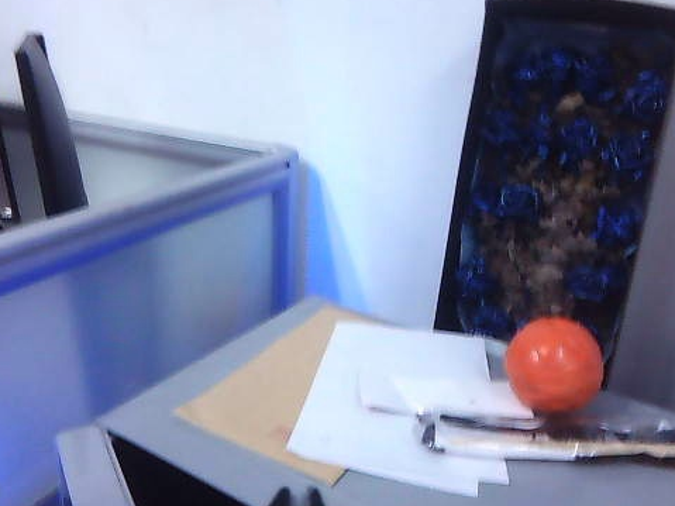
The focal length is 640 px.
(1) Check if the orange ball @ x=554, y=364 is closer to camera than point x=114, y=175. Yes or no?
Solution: yes
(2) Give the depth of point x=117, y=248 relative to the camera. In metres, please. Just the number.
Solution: 0.689
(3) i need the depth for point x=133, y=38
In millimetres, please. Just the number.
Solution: 1106
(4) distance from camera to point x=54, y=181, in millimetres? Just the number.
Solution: 704
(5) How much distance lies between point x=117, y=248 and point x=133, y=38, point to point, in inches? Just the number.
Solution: 22.2
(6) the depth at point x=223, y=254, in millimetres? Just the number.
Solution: 868
